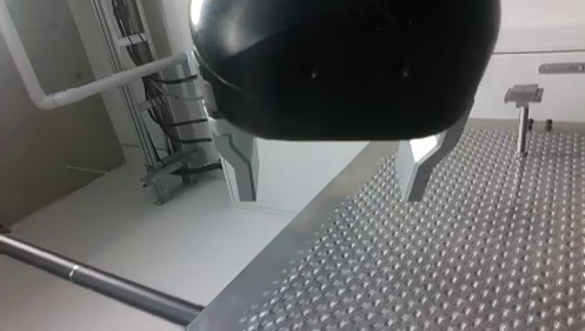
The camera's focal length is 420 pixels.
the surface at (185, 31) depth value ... 1.97 metres.
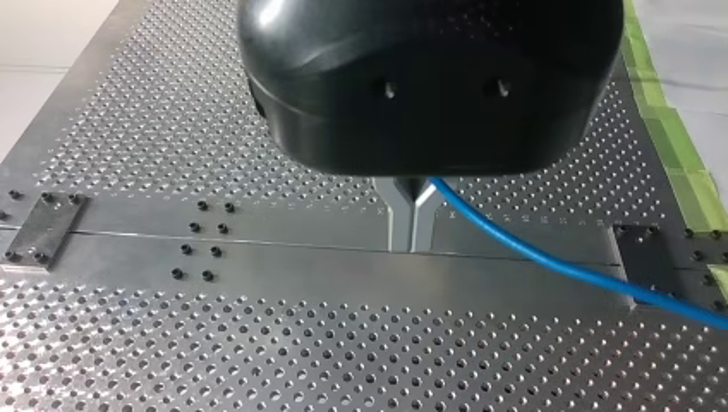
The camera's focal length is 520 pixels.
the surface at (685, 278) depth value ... 0.53 metres.
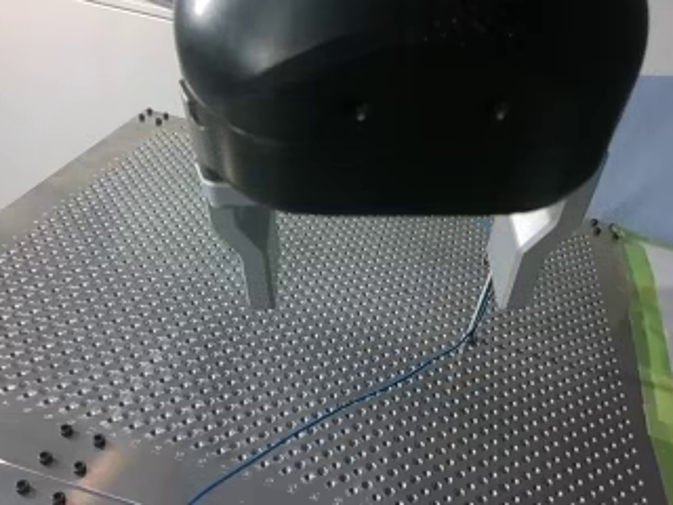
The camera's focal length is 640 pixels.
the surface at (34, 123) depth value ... 1.72 metres.
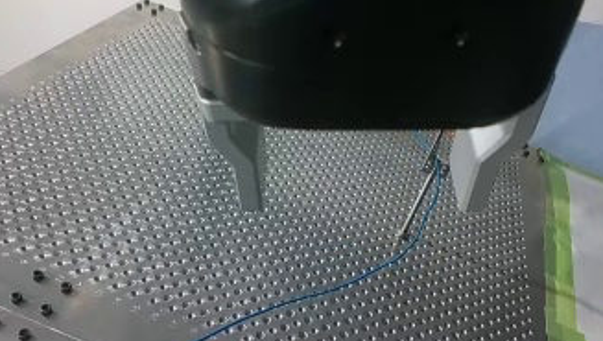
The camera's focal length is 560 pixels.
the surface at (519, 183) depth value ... 0.93 metres.
